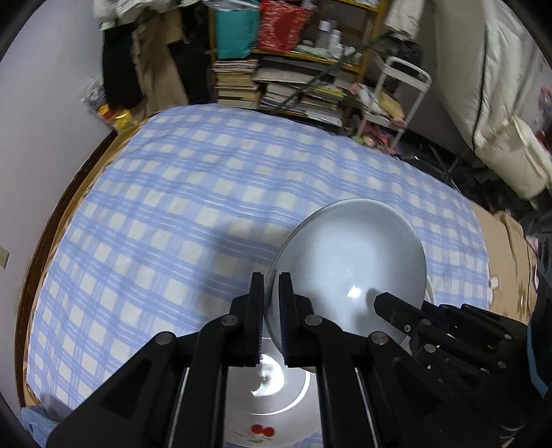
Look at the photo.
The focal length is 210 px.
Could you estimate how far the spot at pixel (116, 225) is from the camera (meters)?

Approx. 0.277 m

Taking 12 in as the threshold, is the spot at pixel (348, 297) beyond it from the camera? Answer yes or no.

No

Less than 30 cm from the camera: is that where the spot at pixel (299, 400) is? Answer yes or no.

Yes

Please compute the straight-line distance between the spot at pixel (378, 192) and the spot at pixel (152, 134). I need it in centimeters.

Approx. 48.9 cm

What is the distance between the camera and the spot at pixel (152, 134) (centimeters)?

Approx. 39.5 cm

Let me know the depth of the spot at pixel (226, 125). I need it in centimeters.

Approx. 40.3 cm

